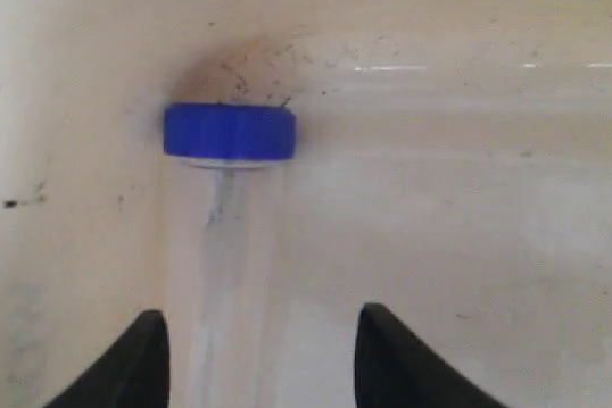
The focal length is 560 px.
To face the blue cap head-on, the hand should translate 0.007 m left and 0.041 m up.
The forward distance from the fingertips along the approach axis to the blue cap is 0.026 m.
